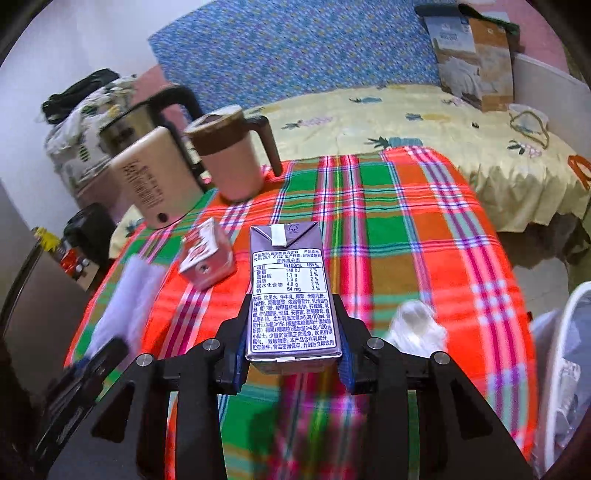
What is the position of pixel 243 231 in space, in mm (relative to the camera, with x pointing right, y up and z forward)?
(-59, 17, 288)

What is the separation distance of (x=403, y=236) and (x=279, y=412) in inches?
7.81

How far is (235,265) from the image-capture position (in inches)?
9.58

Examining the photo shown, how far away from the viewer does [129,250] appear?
369mm

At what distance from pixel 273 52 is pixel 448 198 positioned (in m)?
1.29

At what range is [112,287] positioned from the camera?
29.9 cm

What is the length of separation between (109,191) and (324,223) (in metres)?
1.16

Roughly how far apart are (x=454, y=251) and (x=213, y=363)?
0.735 feet

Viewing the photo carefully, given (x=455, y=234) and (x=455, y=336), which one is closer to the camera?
(x=455, y=336)

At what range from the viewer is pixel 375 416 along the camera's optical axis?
44mm

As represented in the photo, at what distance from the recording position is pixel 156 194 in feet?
1.18

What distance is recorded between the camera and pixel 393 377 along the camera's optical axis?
0.06 m

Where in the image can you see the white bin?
(569, 355)

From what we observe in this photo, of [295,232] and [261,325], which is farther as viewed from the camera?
[295,232]

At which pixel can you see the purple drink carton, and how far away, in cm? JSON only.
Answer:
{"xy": [292, 292], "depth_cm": 9.5}

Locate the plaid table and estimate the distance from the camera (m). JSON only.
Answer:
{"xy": [399, 236], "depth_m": 0.214}

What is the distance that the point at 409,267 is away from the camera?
0.19 m

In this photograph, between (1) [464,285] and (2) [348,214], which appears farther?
(2) [348,214]

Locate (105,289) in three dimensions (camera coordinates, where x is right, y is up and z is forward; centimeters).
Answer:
(-33.3, -8.1, 30.5)

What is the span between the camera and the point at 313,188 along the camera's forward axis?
12.33 inches
